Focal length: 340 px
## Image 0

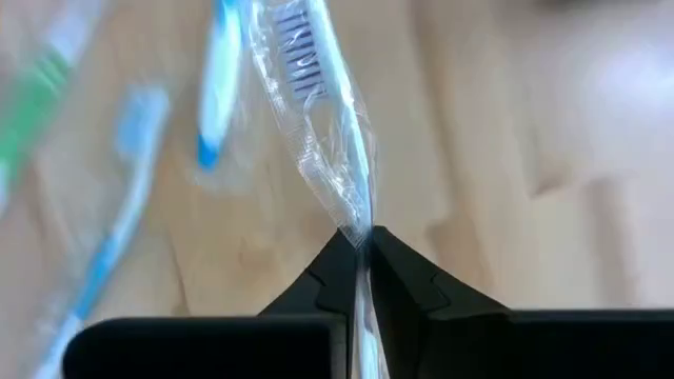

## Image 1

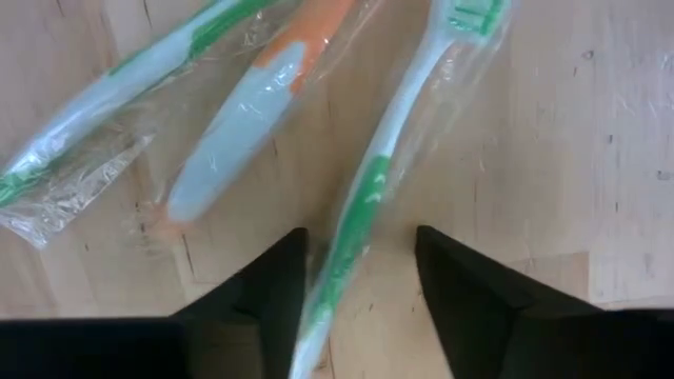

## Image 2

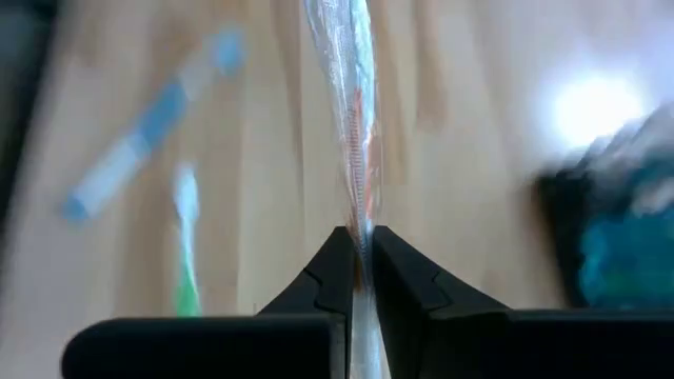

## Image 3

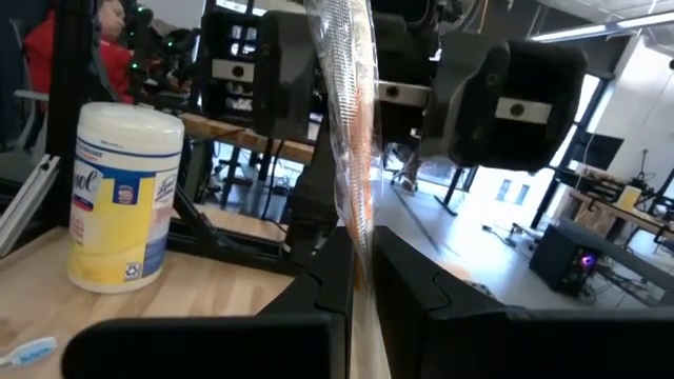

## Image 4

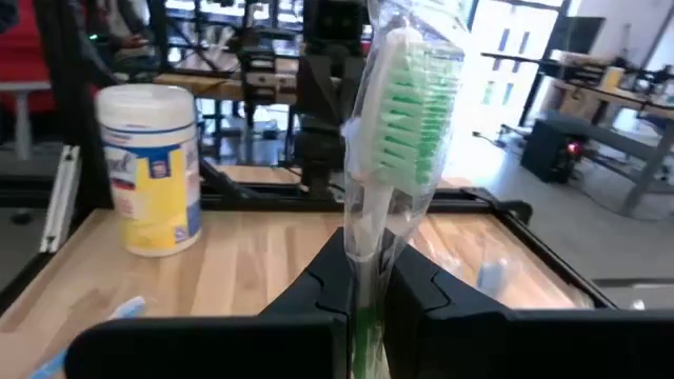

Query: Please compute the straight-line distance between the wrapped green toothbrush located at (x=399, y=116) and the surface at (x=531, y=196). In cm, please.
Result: 305.1 centimeters
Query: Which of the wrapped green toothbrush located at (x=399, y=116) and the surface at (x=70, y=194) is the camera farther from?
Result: the surface at (x=70, y=194)
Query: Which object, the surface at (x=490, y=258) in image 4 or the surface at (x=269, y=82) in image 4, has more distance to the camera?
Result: the surface at (x=490, y=258) in image 4
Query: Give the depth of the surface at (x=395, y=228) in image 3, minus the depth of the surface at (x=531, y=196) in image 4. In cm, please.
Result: 41.5 centimeters
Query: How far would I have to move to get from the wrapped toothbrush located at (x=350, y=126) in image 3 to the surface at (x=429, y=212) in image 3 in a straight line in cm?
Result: 398.9 centimeters
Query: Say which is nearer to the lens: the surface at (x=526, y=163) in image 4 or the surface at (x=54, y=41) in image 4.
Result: the surface at (x=54, y=41) in image 4
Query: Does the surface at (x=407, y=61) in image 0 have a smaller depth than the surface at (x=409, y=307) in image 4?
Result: nope
